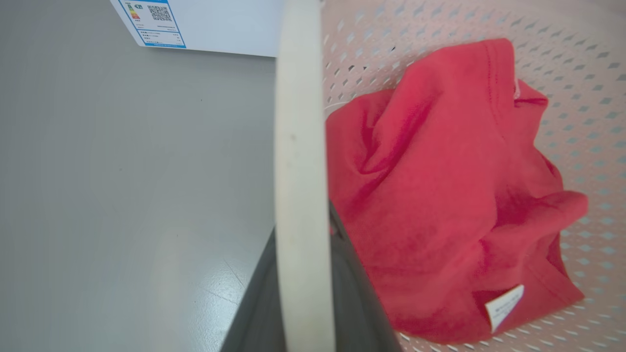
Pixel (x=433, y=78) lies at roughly 6 in from the camera.
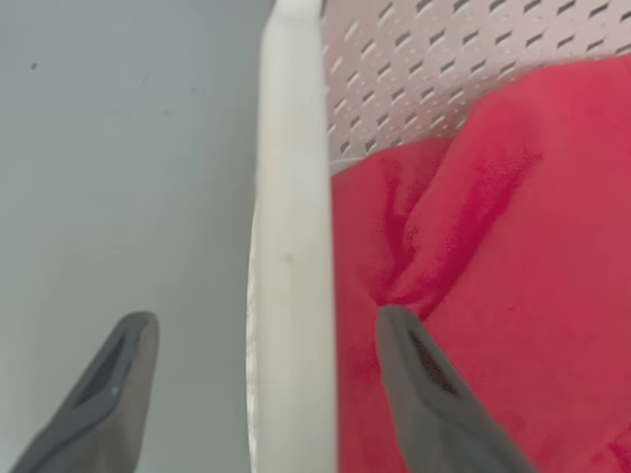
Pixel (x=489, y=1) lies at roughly 7 in from the camera.
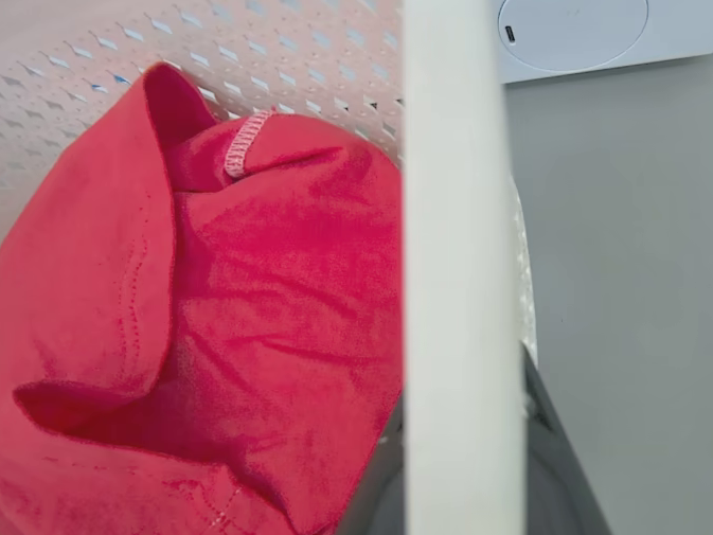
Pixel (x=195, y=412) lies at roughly 7 in from the camera.
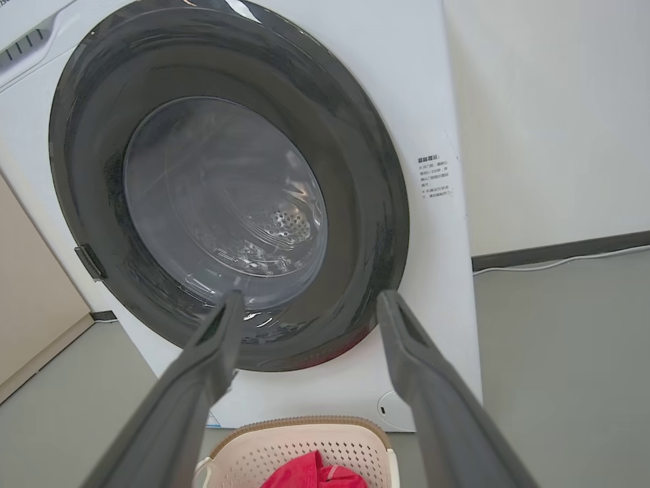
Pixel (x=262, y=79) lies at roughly 13 in from the camera.
